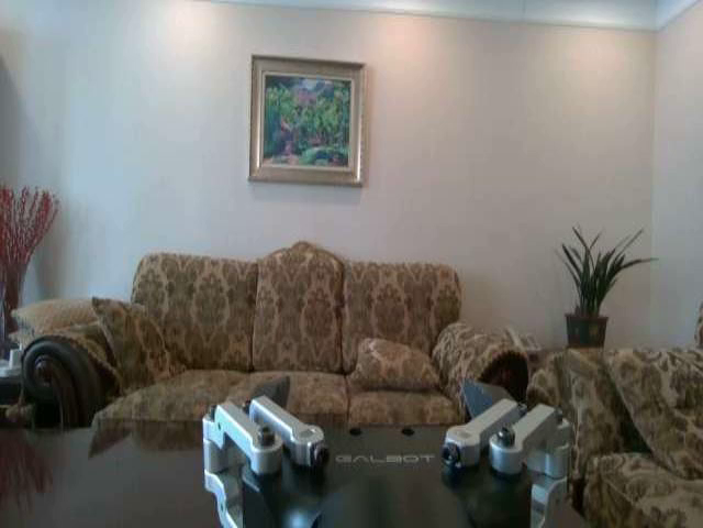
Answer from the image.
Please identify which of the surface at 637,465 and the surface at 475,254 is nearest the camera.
The surface at 637,465, I think.
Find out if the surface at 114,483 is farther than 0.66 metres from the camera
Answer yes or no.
Yes
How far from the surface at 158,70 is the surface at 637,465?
Straight line: 3.01 metres.
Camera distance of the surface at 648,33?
Approximately 2.63 metres.
